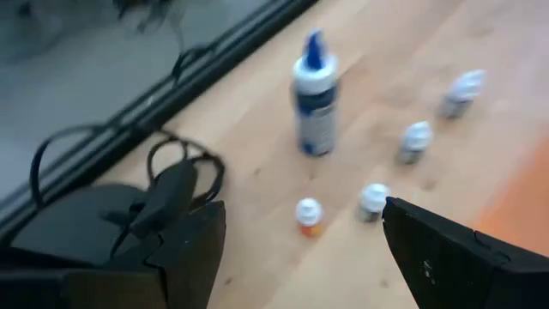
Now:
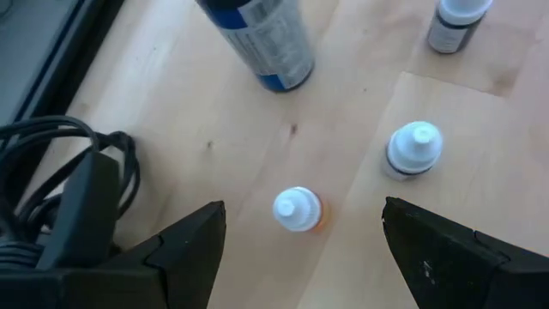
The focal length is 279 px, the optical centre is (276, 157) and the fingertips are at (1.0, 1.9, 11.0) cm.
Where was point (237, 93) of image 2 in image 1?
[283, 147]
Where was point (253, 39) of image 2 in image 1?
[312, 123]
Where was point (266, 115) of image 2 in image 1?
[297, 165]
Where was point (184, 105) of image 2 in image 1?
[249, 143]
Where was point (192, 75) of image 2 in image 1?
[259, 127]
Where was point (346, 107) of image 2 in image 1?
[344, 174]
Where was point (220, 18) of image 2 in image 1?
[300, 107]
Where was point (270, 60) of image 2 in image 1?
[314, 135]
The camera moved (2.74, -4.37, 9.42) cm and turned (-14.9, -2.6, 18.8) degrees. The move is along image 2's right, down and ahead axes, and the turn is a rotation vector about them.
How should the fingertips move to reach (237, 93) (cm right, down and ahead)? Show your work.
Match in image 1: (283, 147)
Lens distortion: small
Without the rotation = (283, 147) rotated by (14.9, 2.6, -18.8) degrees = (280, 69)
Disparity in x = 280 - 237 = 43 px
Pixels from centre = 280 - 276 = 4 px
Depth = (focal length * move right - pixels from centre * move ahead) / disparity = (279 * 2.74 - 4 * 9.42) / 43 = (764.46 - 37.68) / 43 = 726.78 / 43 = 16.9 cm
Right of the camera = (x - centre x) * depth / focal length = (237 - 276) * 16.9 / 279 = -2.4 cm
Down from the camera = (y - centre y) * depth / focal length = (93 - 157) * 16.9 / 279 = -3.9 cm
From the fingertips = (right, down, depth) - fingertips = (-2.4, -3.9, 16.9) - (1.0, 1.9, 11.0) = (-3.4, -5.8, 5.9) cm
If I closed now, would that point be between the fingertips? no
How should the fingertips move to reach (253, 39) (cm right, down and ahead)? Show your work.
Match in image 1: (312, 123)
Lens distortion: small
Without the rotation = (312, 123) rotated by (14.9, 2.6, -18.8) degrees = (302, 33)
Disparity in x = 302 - 253 = 49 px
Pixels from centre = 302 - 276 = 26 px
Depth = (focal length * move right - pixels from centre * move ahead) / disparity = (279 * 2.74 - 26 * 9.42) / 49 = (764.46 - 244.92) / 49 = 519.54 / 49 = 10.6 cm
Right of the camera = (x - centre x) * depth / focal length = (253 - 276) * 10.6 / 279 = -0.9 cm
Down from the camera = (y - centre y) * depth / focal length = (39 - 157) * 10.6 / 279 = -4.5 cm
From the fingertips = (right, down, depth) - fingertips = (-0.9, -4.5, 10.6) - (1.0, 1.9, 11.0) = (-1.9, -6.4, -0.4) cm
If I closed now, would that point be between the fingertips? no
